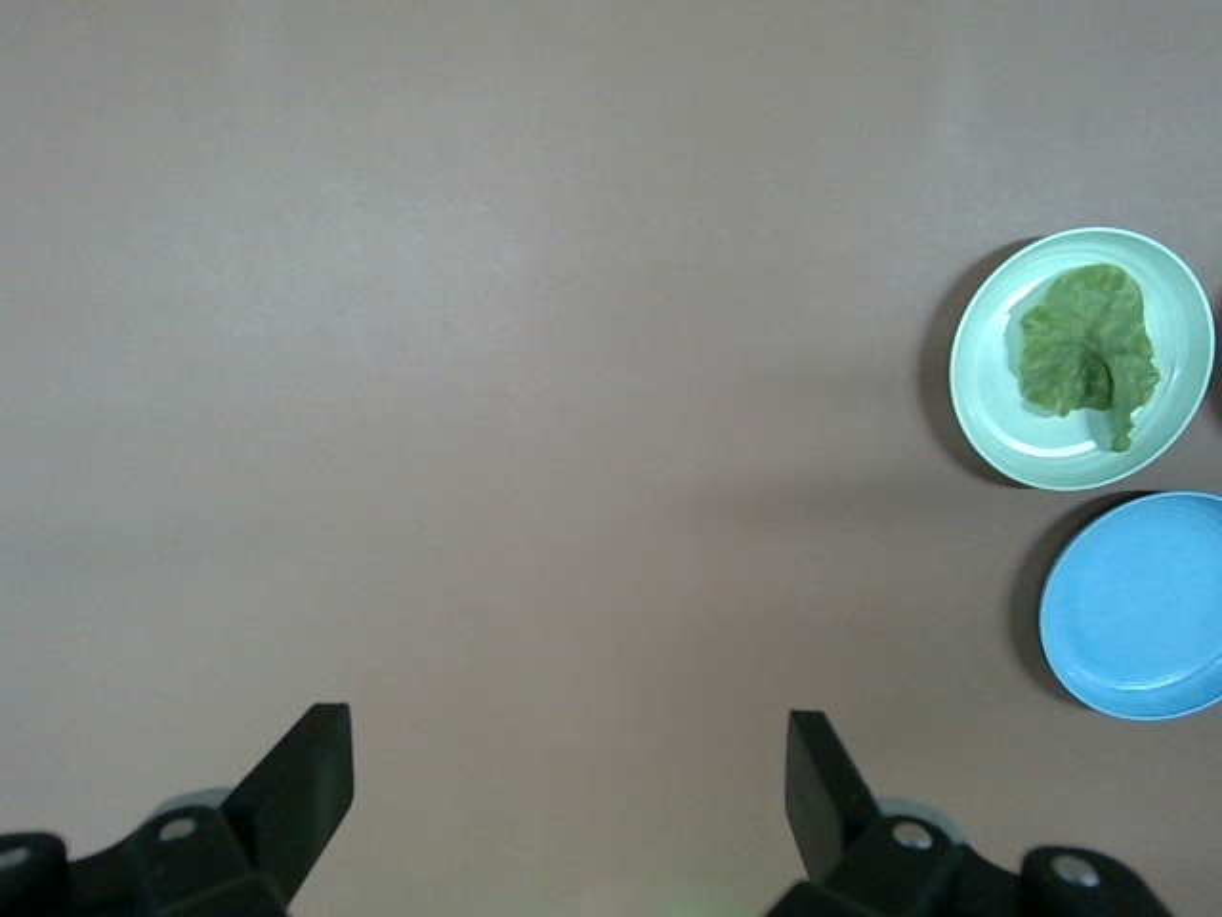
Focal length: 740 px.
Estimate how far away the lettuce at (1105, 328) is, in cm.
53.7
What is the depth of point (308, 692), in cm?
64.1
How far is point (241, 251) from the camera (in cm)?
57.0
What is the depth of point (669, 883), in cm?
67.2
